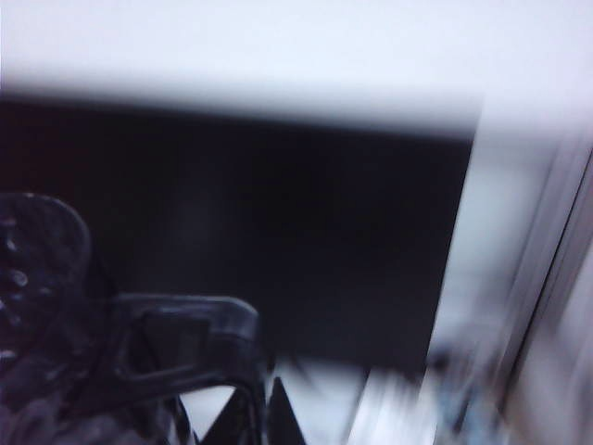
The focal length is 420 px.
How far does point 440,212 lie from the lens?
1.221 ft

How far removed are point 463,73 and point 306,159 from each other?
19.5 centimetres

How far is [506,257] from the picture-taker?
23.11 inches

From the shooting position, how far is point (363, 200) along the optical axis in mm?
380

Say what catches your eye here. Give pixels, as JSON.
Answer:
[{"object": "black cup", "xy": [42, 306]}]

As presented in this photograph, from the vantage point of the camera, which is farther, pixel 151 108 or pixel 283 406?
pixel 151 108

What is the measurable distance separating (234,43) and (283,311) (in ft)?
0.938

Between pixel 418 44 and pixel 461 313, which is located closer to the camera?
pixel 418 44

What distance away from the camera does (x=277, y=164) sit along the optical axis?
38.1cm

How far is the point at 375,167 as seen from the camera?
365 mm

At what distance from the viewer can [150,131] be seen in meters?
0.390

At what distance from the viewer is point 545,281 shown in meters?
0.575

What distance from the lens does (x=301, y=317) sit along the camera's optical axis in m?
0.452

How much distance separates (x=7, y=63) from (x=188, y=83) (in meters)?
0.208

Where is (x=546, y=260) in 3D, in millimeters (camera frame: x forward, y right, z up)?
(562, 324, -53)

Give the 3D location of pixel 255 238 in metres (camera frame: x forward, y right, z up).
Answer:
(0.418, -0.046, -0.018)

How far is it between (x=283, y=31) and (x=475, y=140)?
8.59 inches

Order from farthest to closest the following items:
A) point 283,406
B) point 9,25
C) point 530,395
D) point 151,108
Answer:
1. point 530,395
2. point 9,25
3. point 151,108
4. point 283,406
